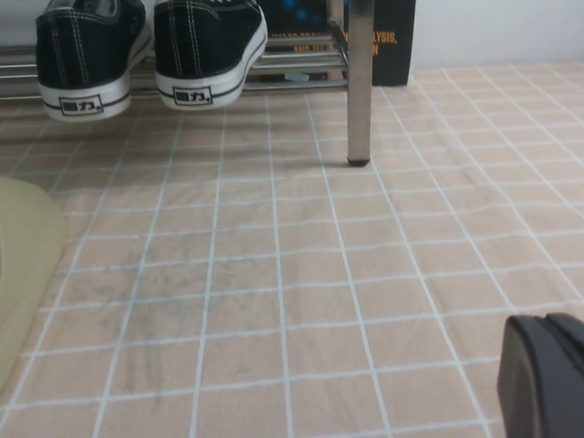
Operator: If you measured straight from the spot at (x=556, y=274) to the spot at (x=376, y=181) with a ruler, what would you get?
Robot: About 18 centimetres
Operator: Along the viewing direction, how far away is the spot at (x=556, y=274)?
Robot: About 37 centimetres
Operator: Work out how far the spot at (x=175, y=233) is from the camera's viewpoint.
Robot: About 44 centimetres
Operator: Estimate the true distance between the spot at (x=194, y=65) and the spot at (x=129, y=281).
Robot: About 17 centimetres
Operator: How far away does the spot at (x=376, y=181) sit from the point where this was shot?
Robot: About 49 centimetres
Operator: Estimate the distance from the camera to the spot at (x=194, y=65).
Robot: About 44 centimetres
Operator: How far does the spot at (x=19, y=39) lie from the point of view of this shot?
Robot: About 70 centimetres
